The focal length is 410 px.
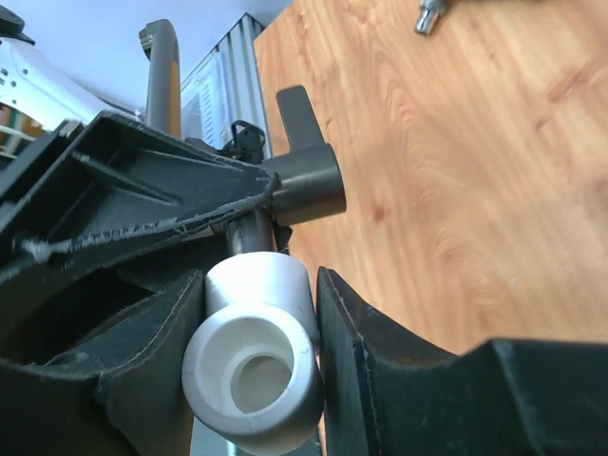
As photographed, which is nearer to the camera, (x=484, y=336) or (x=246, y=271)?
(x=246, y=271)

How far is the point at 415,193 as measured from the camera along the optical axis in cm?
36.9

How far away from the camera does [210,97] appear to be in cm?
64.0

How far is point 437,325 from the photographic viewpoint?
0.33 m

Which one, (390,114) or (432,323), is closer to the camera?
(432,323)

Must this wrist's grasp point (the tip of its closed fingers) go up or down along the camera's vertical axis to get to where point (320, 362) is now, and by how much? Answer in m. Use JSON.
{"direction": "down", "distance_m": 0.019}

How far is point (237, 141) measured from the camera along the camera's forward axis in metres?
0.54

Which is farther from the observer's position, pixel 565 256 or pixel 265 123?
pixel 265 123

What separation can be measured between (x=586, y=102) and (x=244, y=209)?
27.5 centimetres

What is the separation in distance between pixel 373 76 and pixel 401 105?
0.05m

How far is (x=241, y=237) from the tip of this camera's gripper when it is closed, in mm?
14

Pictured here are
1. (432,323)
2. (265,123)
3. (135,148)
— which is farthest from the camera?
(265,123)

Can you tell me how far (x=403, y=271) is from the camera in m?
0.36

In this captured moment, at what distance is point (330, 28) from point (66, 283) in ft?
1.48

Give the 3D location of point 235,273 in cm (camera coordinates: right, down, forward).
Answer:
(-2.1, 1.4, 12.3)

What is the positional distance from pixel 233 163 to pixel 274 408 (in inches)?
3.57

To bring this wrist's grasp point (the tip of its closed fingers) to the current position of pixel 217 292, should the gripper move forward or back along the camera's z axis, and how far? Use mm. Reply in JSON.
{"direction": "back", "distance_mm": 26}

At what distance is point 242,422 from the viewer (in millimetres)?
98

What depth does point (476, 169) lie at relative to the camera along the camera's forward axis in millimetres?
338

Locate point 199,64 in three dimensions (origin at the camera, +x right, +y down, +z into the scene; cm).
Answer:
(-18.2, -28.4, 68.7)

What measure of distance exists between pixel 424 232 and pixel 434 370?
0.32 meters

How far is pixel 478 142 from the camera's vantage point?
34.1cm

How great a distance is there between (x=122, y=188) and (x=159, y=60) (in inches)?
4.70

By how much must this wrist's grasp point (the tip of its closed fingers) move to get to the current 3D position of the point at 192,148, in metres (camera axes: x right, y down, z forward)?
(-0.022, -0.048, 0.009)

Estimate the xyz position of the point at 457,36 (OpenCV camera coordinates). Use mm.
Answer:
(135, -170, 374)

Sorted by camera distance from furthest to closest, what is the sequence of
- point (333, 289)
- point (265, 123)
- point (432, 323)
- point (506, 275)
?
point (265, 123)
point (432, 323)
point (506, 275)
point (333, 289)

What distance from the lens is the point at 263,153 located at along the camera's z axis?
519 mm
